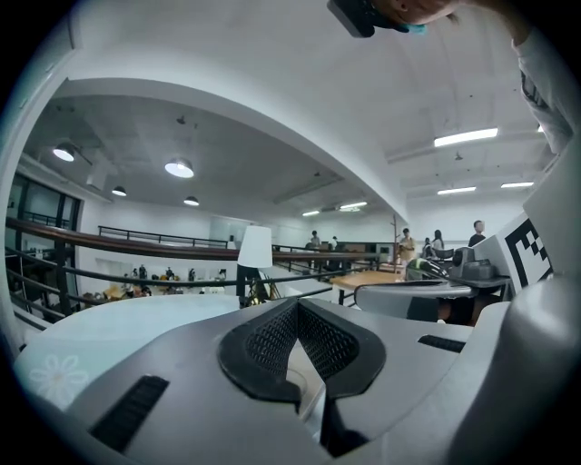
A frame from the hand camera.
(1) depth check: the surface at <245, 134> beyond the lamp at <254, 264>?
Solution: Yes
